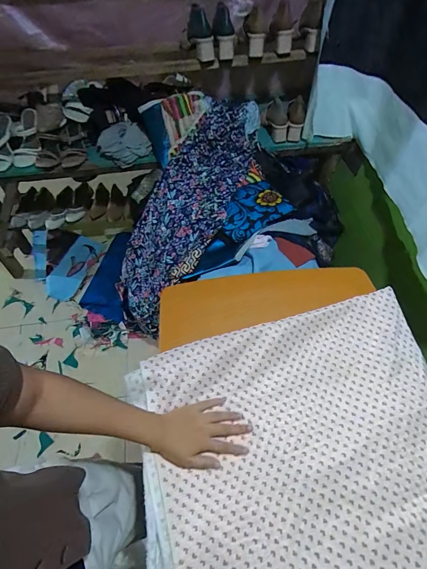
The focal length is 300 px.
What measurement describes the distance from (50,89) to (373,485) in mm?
1492

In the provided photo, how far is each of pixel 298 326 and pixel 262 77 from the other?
1.009 meters

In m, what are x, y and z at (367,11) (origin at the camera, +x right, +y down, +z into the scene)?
(0.438, -0.773, 0.863)

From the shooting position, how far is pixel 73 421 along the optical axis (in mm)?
389

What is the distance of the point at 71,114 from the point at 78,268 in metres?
0.698

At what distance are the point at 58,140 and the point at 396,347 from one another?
1216 mm

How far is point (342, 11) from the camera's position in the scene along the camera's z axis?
34.00 inches

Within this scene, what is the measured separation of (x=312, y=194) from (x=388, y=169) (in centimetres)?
24.7

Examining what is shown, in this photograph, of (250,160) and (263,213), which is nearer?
(263,213)

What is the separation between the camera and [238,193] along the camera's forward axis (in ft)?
3.128

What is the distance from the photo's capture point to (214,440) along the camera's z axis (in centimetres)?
49.1

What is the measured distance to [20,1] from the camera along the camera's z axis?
3.408 feet

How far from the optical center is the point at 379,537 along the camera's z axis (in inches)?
16.84

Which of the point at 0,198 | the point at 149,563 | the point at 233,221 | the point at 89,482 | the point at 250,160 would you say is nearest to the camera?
the point at 149,563

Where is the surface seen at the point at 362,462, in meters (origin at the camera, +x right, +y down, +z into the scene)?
(0.232, 0.278, 0.475)

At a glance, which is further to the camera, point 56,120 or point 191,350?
point 56,120

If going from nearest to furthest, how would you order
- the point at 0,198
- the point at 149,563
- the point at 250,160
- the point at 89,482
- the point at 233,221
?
1. the point at 149,563
2. the point at 89,482
3. the point at 233,221
4. the point at 250,160
5. the point at 0,198

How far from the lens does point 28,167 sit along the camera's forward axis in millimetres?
1093

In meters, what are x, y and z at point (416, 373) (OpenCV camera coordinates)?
(0.365, 0.160, 0.547)

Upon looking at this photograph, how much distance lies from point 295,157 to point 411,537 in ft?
3.567

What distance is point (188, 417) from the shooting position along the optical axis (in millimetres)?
477

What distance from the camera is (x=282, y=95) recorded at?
1.245 meters
